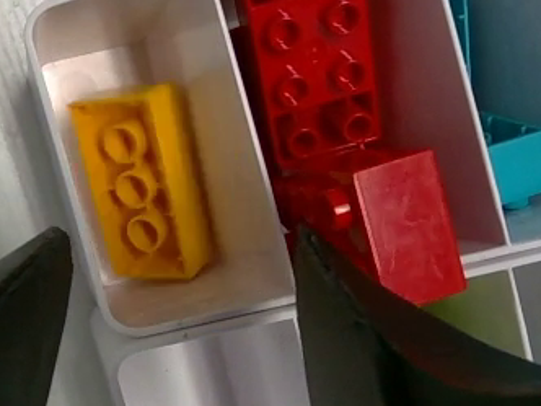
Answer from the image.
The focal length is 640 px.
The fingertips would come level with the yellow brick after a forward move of 0.043 m.
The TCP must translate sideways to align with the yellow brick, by 0.015 m left.
